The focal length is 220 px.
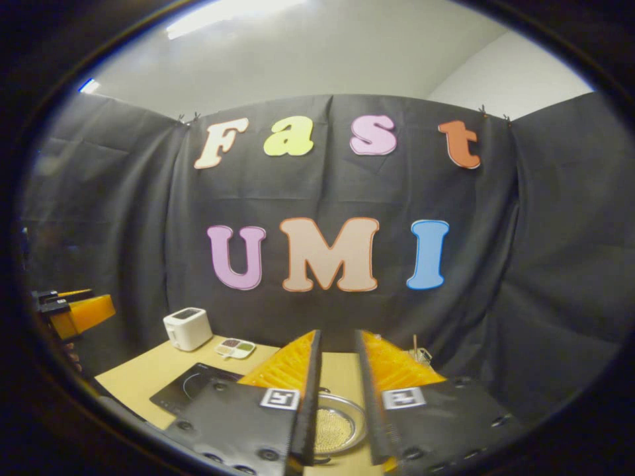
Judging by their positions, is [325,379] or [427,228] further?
[427,228]

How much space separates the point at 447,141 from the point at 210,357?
4.591 feet

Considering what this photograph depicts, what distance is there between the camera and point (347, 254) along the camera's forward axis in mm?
745

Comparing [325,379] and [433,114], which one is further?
[433,114]

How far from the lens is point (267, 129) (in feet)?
2.687

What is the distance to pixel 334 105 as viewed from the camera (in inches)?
31.98

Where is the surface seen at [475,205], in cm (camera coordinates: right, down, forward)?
(64.4, -15.8, 69.1)

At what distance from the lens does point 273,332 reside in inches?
31.36

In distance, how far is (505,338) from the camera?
52.9 centimetres

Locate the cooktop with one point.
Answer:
(190, 390)

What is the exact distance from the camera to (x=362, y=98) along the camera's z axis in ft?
2.633

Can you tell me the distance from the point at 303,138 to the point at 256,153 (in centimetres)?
21.1

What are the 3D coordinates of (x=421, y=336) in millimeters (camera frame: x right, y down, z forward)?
(429, 472, 727)

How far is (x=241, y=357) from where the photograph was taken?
652 millimetres

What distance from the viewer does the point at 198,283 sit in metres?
0.804

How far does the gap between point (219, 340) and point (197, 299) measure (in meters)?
0.224

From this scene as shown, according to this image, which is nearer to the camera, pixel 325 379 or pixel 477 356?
pixel 325 379

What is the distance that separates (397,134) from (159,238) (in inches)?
44.51

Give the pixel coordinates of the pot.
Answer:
[338, 429]
